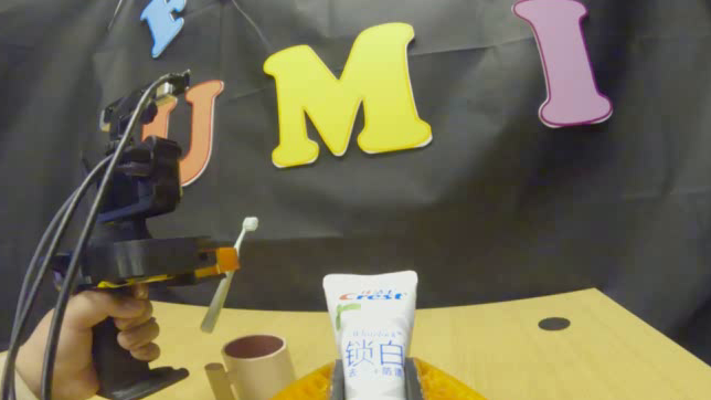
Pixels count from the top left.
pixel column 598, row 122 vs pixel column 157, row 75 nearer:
Pixel column 598, row 122.
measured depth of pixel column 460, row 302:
67 cm.
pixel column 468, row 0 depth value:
64 cm.
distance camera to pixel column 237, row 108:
86 cm.
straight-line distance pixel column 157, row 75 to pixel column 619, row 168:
135 cm.
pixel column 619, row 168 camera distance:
51 cm.
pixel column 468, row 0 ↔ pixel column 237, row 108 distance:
64 cm.
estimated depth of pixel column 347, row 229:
73 cm.
